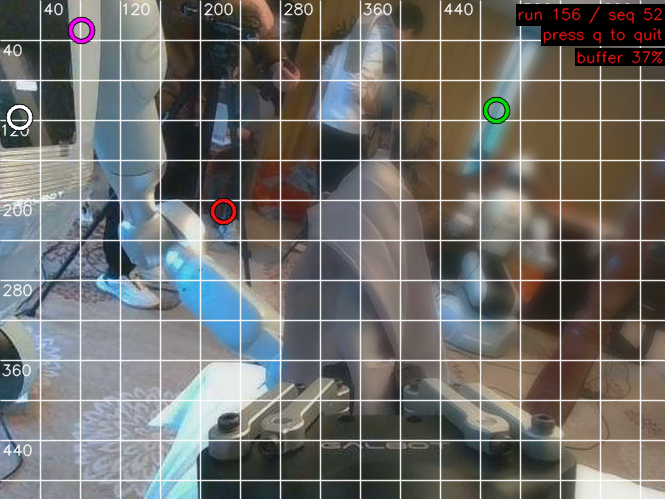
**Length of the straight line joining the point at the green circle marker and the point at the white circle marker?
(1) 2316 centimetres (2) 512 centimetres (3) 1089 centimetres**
(2) 512 centimetres

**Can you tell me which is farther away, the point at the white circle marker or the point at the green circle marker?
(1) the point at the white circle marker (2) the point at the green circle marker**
(2) the point at the green circle marker

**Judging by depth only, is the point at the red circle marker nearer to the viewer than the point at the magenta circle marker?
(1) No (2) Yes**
(1) No

